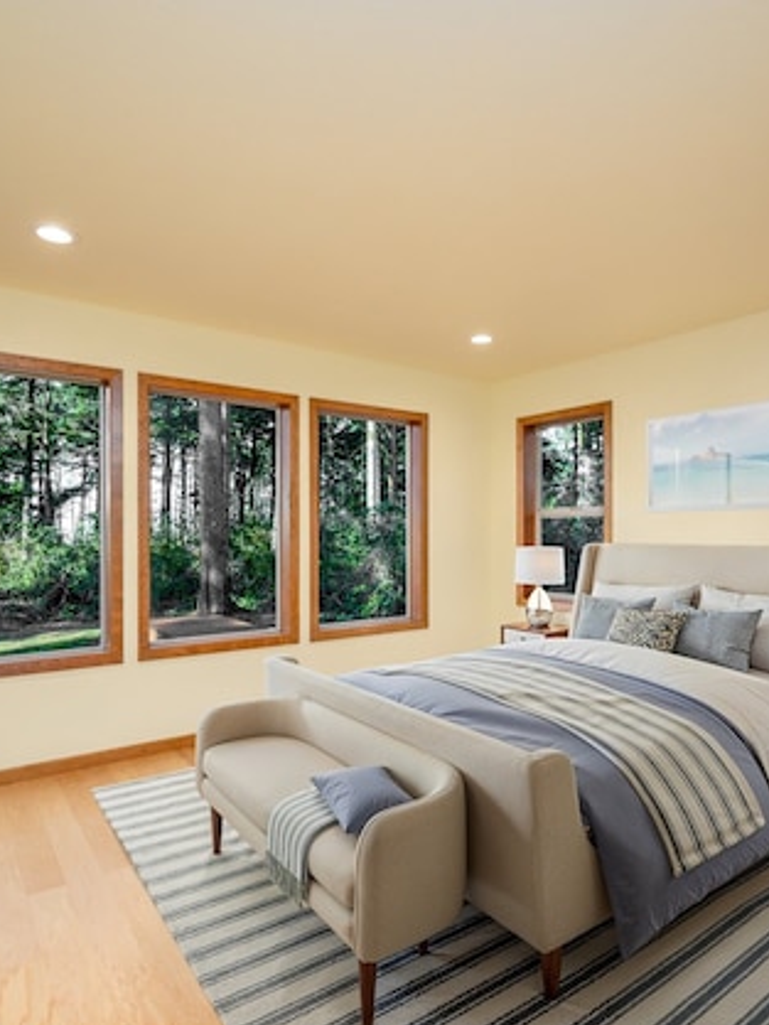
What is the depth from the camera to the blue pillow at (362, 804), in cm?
196.5
